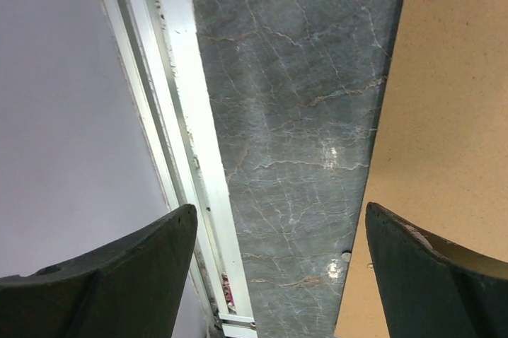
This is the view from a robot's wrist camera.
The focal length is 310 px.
- The hardboard seen at (473, 171) on the left side of the tool?
- No
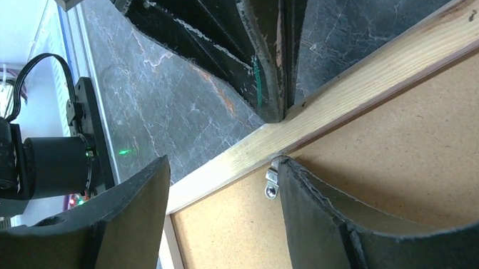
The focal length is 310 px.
- The hardboard seen at (428, 157) on the left side of the tool?
- No
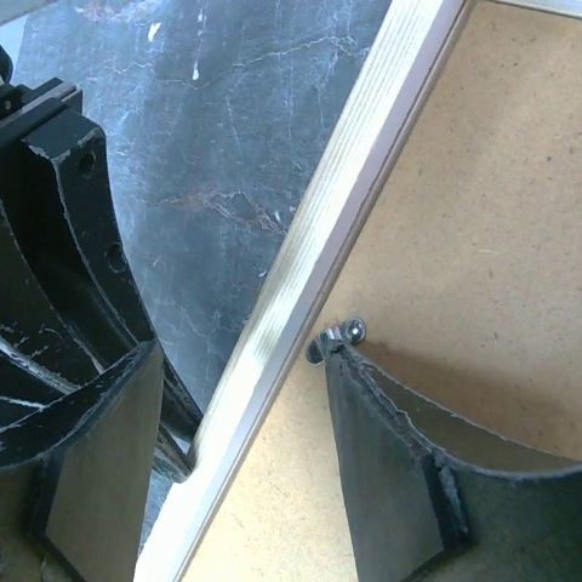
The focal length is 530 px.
- The hardboard seen at (553, 275) on the left side of the tool?
- No
